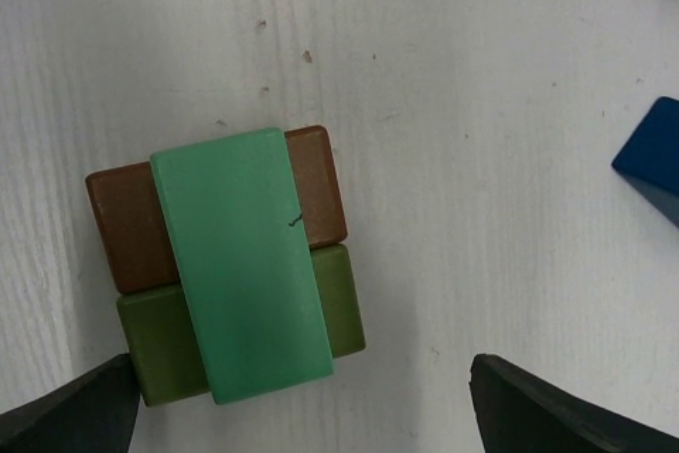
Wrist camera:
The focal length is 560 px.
**Question:** Is the horizontal gap from the green block @ 227,188 to the left edge bigger than half the image width?
**Answer:** no

**Question:** Were the brown block @ 123,193 swapped with the green block @ 227,188, would the brown block @ 123,193 move toward the left side of the frame?
**Answer:** no

